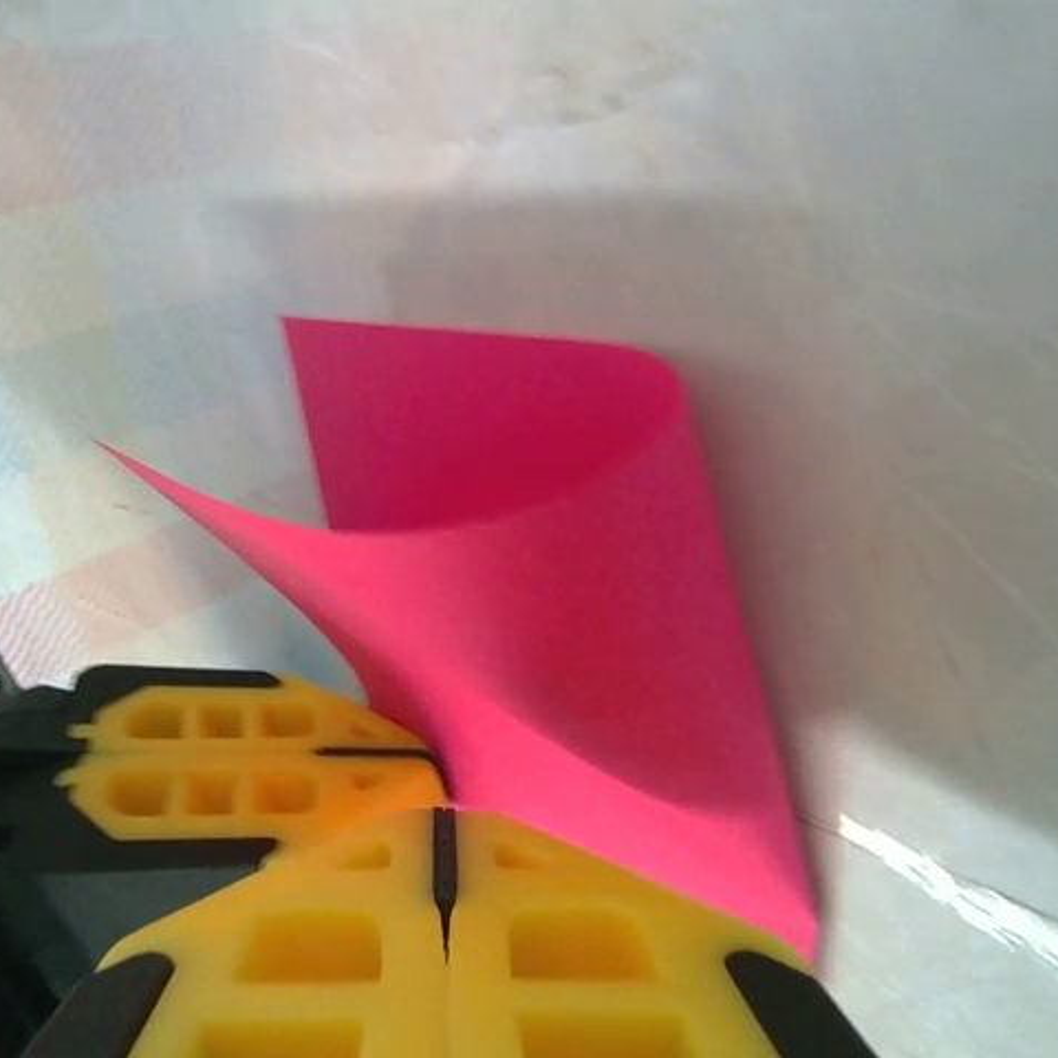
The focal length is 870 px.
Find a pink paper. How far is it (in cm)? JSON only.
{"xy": [519, 578], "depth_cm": 10.2}
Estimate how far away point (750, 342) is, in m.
0.08
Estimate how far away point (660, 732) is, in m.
0.11
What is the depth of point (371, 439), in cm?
13.7
